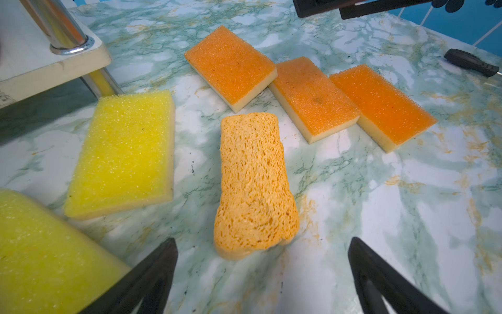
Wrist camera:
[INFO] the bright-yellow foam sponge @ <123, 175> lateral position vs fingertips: left 11.0 centimeters
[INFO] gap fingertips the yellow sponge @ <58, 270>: 12.2 centimeters
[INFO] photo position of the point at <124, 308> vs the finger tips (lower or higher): lower
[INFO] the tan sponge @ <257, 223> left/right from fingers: left 0.2 centimeters
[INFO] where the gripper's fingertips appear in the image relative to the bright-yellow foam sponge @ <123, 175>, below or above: below
